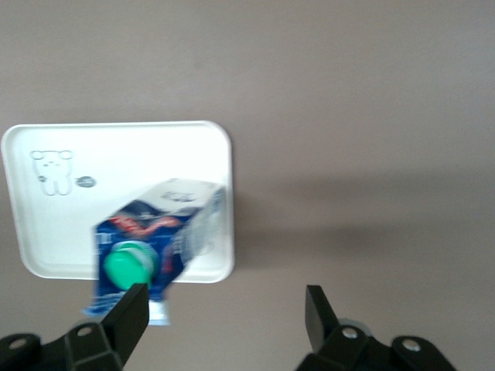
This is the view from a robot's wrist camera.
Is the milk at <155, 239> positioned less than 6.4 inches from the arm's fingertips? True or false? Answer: true
